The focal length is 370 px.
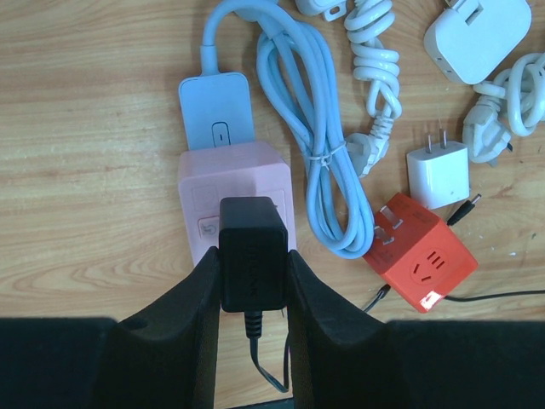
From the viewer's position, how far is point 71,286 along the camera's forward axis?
0.919ft

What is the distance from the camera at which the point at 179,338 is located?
6.0 cm

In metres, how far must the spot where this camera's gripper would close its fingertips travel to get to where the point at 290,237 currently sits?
0.062

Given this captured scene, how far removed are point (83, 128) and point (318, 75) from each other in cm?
15.9

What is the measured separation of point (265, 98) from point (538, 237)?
30.4 cm

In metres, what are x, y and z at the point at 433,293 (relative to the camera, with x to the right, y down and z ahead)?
(0.122, 0.067, 0.281)

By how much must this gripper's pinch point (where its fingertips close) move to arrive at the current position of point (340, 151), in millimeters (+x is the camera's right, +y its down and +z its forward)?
(51, -55, 97)

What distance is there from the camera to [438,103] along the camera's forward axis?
0.958 feet

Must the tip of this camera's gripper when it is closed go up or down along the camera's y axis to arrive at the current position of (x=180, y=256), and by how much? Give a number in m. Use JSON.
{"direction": "down", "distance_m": 0.022}

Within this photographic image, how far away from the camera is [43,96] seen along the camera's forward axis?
231mm

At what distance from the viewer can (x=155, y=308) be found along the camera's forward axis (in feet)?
0.280

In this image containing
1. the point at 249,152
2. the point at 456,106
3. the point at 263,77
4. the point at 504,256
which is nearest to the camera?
the point at 249,152

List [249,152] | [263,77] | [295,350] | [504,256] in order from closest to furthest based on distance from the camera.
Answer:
[295,350] → [249,152] → [263,77] → [504,256]

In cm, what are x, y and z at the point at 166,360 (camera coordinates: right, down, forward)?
(-1.5, 2.2, 5.1)

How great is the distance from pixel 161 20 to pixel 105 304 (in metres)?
0.218

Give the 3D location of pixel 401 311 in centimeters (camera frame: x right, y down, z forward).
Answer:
(12.6, 10.4, 36.2)

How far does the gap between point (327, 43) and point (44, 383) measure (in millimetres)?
266

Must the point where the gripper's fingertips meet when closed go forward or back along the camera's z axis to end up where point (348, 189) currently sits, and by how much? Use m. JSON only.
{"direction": "forward", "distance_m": 0.098}

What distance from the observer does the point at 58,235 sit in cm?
26.4

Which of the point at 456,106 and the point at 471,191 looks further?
the point at 471,191

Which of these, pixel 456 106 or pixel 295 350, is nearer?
pixel 295 350

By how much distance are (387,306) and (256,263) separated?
0.859ft

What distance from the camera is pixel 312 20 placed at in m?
0.248

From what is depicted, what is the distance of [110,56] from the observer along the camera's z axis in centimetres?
23.1

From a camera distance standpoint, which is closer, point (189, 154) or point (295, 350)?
point (295, 350)

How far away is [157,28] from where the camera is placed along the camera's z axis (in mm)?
232
